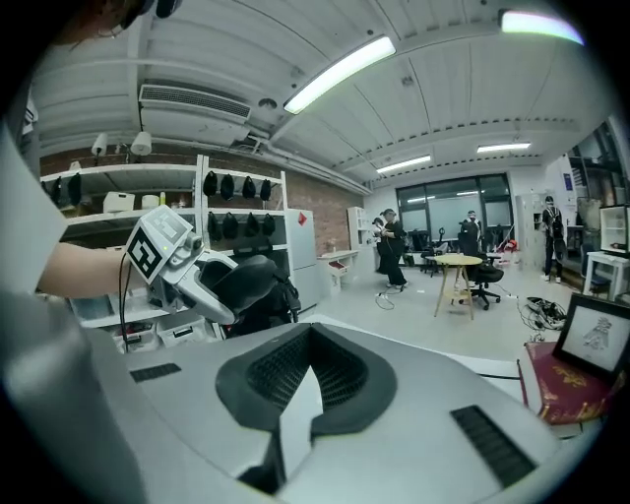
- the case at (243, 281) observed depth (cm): 18.4
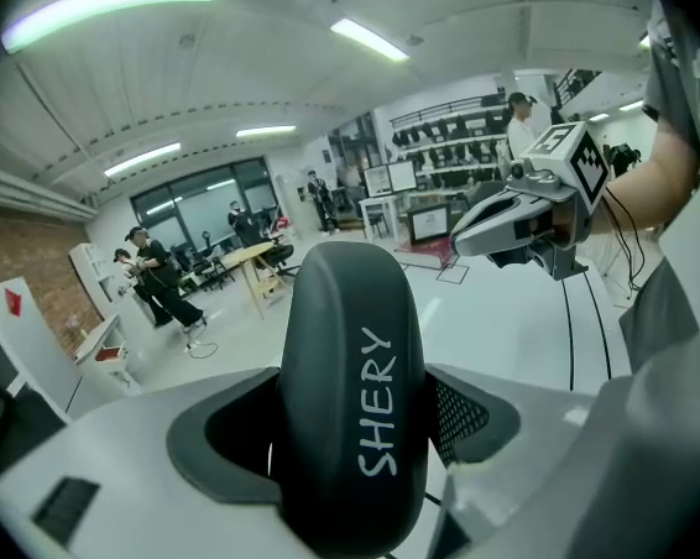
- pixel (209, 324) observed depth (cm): 215.3
